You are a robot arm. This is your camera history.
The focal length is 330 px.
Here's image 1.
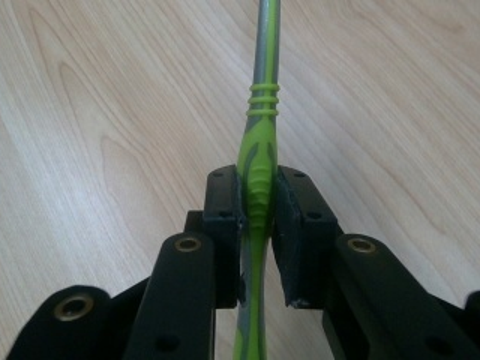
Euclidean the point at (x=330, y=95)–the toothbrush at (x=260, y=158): 121mm
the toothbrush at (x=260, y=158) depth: 95mm
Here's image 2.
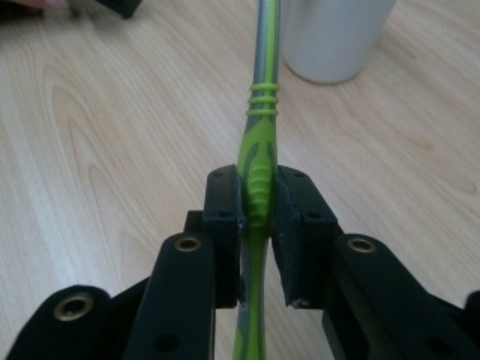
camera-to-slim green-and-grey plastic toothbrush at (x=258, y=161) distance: 96mm
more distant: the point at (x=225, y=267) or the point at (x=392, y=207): The point at (x=392, y=207)
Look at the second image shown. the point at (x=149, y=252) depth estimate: 205mm
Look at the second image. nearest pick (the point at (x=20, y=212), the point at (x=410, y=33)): The point at (x=20, y=212)
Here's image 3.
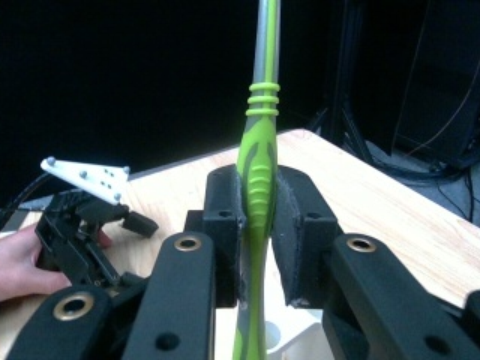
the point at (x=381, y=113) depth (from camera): 1437mm
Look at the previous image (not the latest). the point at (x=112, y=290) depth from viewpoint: 194mm
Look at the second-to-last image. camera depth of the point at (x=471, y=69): 289mm
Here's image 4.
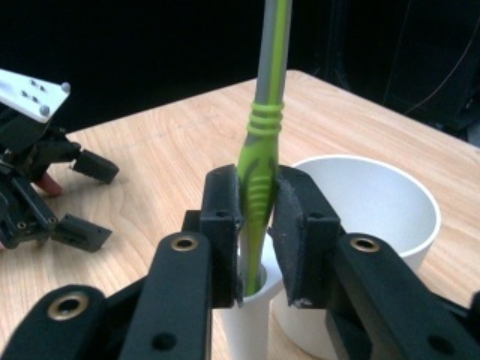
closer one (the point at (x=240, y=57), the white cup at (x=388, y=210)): The white cup at (x=388, y=210)
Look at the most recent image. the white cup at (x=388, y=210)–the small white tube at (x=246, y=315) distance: 107mm
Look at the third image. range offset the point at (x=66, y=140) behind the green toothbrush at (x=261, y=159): 955mm
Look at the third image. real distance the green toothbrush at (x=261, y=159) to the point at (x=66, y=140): 1125mm
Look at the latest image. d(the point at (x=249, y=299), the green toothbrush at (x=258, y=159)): 50mm
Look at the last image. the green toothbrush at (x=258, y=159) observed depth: 92mm
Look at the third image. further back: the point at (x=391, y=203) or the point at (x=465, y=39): The point at (x=465, y=39)
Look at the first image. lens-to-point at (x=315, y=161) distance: 186mm
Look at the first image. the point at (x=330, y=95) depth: 197mm
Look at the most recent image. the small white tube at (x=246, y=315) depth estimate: 123mm
